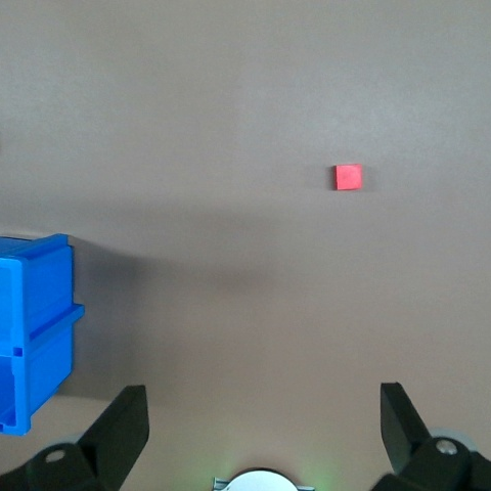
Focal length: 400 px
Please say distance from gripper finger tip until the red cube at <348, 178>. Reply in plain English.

The red cube at <348, 178> lies roughly 44.4cm from the fingertips.

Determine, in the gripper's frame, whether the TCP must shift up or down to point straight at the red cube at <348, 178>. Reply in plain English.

In the end effector's frame, pointing straight at the red cube at <348, 178> requires the gripper to move up.

